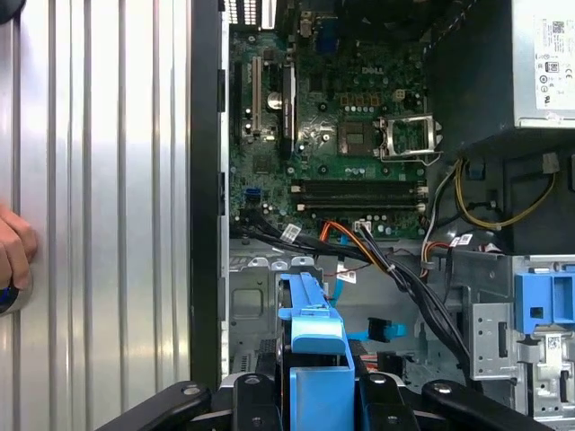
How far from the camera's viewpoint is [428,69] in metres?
0.432

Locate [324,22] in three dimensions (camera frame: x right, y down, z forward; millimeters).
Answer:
(44, -219, 395)

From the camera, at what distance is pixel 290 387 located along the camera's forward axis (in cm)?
11.4

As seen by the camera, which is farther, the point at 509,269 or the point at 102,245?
the point at 102,245

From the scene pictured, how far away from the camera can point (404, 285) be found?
359mm

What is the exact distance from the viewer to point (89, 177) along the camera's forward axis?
416 millimetres

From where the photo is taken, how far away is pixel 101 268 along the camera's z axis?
1.359ft

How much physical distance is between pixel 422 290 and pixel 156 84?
1.240ft

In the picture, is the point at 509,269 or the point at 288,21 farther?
the point at 288,21

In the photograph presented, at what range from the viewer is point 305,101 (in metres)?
0.419

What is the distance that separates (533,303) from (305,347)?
0.238 metres

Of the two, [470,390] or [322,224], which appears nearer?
[470,390]

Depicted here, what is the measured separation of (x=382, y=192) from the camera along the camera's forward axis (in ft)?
1.363

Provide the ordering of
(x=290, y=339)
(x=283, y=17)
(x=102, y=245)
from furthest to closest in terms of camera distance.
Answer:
(x=102, y=245)
(x=283, y=17)
(x=290, y=339)

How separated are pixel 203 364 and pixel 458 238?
271 millimetres

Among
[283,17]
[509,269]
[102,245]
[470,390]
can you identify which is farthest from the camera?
[102,245]

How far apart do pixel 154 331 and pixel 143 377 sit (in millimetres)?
55

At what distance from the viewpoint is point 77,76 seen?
0.419 m

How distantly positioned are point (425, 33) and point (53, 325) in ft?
1.776

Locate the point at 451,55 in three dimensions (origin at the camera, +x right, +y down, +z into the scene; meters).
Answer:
(0.181, -0.179, 0.384)

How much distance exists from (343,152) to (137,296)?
0.295 meters

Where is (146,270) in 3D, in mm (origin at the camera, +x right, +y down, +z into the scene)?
(-163, 60, 418)

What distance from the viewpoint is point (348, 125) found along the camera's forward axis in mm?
420
